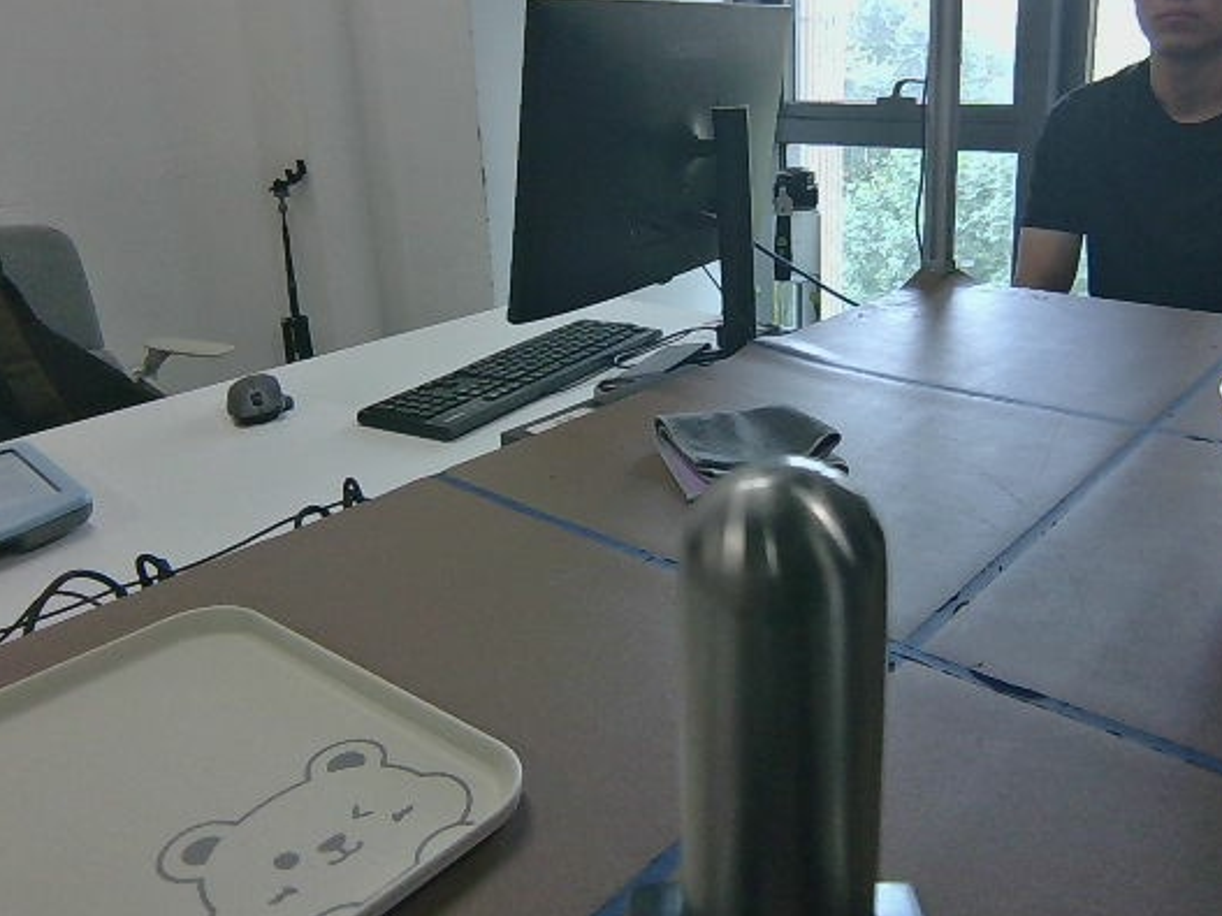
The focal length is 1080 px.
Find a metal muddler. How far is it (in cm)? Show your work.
Location: (782, 560)
Opposite edges: (686, 687), (883, 696)
Span in the image = √((883 − 686)² + (696 − 687)²) = 197 px
Real span ≈ 1.9 cm
Distance from the camera = focal length × real span ÷ span in the image = 1080 × 1.9 ÷ 197 = 10.4 cm
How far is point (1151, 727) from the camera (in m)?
0.495
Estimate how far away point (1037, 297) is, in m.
1.295
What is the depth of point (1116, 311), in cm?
121.2
